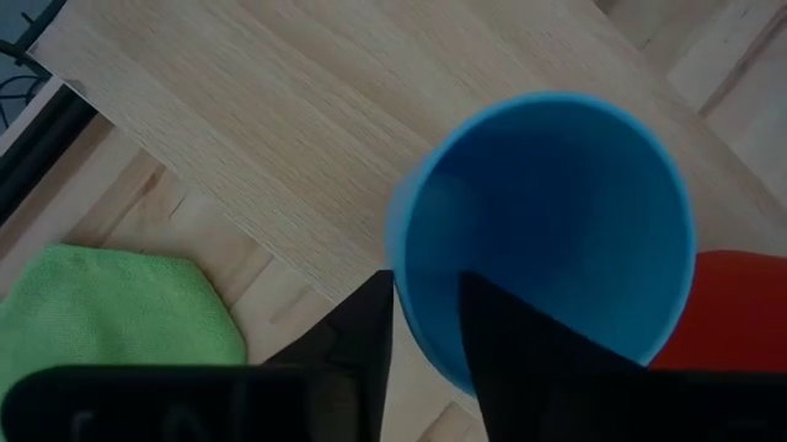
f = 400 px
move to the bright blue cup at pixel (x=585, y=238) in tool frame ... Right: 5.2 cm, then up: 0.6 cm, then forward: 2.5 cm.
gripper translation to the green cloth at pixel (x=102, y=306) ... Left: 24.7 cm, then down: 11.4 cm, then forward: 17.7 cm.
